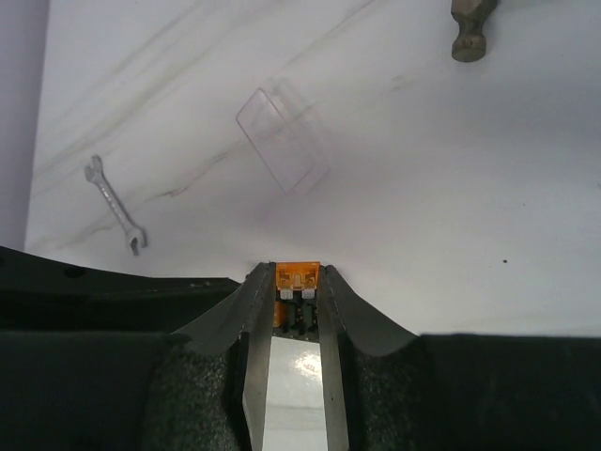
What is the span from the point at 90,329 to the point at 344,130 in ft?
0.709

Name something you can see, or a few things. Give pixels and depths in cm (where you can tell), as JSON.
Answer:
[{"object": "clear plastic rectangular lid", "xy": [283, 141]}, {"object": "small steel wrench", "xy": [117, 205], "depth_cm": 46.9}, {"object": "small orange blade fuse", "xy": [298, 274], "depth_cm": 14.6}]

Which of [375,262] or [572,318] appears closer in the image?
[572,318]

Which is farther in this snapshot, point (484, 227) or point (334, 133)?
point (334, 133)

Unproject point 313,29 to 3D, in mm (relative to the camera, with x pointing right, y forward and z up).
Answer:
(8, 305, 165)

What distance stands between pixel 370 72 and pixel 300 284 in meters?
0.197

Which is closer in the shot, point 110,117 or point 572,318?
point 572,318

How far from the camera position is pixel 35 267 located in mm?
174

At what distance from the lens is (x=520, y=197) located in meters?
0.222

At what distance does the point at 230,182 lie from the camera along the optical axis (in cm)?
35.8

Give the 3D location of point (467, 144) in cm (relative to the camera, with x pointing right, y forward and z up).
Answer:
(10.7, 23.9, 5.5)

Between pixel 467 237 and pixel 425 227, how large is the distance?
0.089ft

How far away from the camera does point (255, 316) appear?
0.091 metres

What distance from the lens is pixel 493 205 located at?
0.230 m

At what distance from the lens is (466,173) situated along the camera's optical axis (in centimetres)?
23.9

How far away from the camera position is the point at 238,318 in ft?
0.290

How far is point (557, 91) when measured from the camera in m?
0.212

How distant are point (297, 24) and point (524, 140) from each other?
207mm
